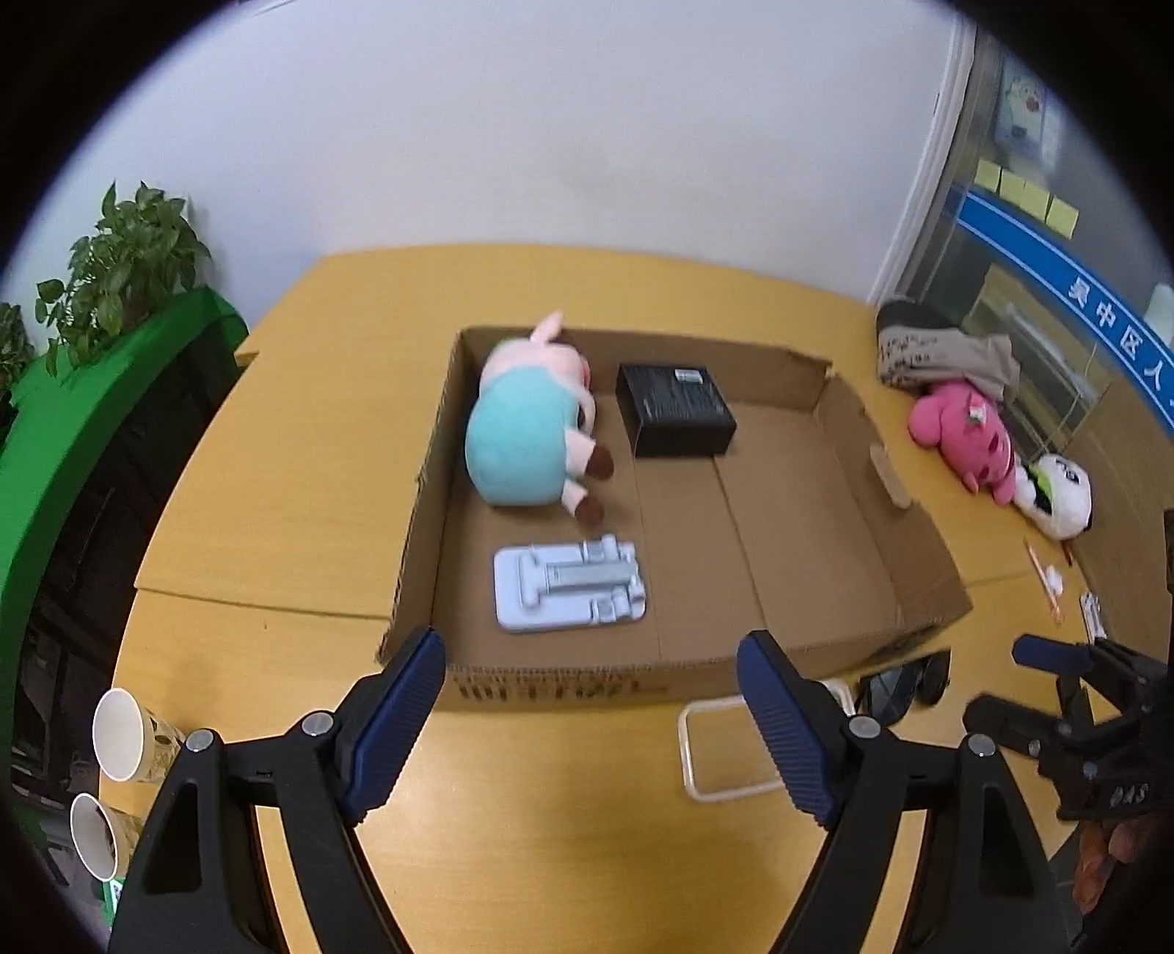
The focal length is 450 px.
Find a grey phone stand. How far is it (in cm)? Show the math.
Location: (573, 595)
Opposite edges: (494, 594), (640, 575)
Apparent span = √((640 − 494)² + (594 − 575)²) = 147 px
Physical span ≈ 10.6 cm
Depth = focal length × physical span ÷ apparent span = 450 × 10.6 ÷ 147 = 32.4 cm
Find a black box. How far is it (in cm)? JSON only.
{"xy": [676, 410], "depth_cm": 40.9}
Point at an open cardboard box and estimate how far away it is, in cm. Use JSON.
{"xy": [630, 682], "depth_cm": 23.9}
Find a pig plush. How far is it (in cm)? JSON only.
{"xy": [529, 434], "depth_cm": 31.3}
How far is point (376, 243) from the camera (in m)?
0.714
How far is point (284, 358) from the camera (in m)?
0.489
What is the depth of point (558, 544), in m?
0.354
